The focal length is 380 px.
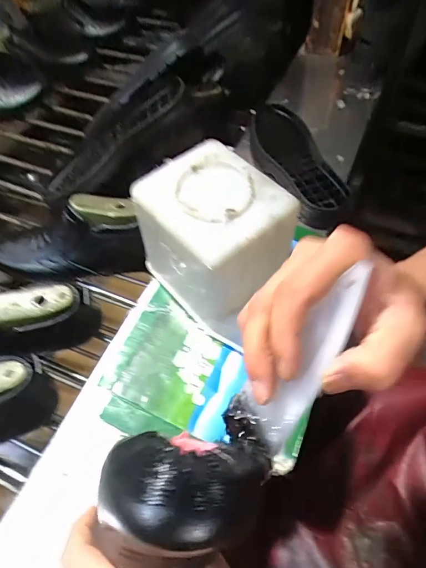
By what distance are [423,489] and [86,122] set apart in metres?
0.981

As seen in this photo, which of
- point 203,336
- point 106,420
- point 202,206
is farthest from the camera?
point 203,336

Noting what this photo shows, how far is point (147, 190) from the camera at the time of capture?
1.334 ft

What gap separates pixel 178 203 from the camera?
38.9 centimetres

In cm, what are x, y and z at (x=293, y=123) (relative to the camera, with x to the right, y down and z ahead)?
(15.7, -31.1, 72.9)

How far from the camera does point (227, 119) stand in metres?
0.819

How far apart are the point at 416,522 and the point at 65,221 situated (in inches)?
23.01

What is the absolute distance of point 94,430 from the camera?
0.437 metres

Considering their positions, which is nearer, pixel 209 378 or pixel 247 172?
pixel 247 172

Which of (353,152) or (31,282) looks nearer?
(31,282)

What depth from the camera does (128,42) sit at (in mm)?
1302

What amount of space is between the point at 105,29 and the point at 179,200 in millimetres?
1071

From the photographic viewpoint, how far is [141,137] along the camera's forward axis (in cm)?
59.9

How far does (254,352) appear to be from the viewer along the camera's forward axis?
0.213 metres

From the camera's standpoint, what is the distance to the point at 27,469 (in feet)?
2.449

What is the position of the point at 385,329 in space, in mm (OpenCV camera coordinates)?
(93, 24, 203)

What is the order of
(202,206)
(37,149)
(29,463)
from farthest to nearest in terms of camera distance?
(37,149), (29,463), (202,206)

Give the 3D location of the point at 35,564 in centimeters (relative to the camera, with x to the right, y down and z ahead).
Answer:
(-18.0, 28.4, 38.0)

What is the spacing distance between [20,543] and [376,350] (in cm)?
42.2

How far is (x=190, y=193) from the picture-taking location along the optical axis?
1.301 ft

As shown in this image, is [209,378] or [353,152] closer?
[209,378]

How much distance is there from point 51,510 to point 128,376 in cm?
15.7

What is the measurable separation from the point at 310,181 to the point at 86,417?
48.5cm
